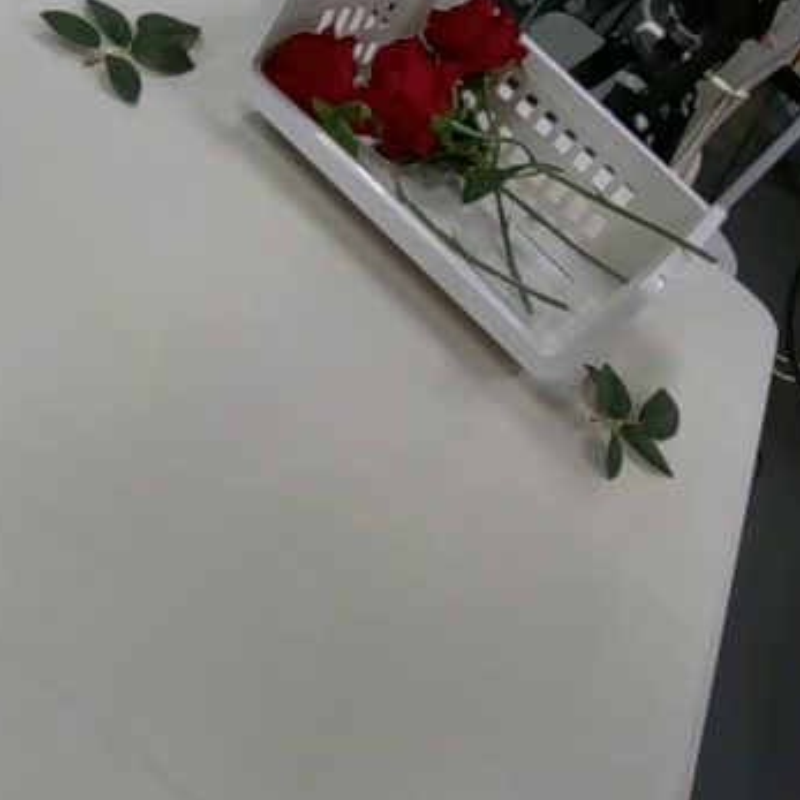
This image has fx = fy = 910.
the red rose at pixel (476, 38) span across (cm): 7.0
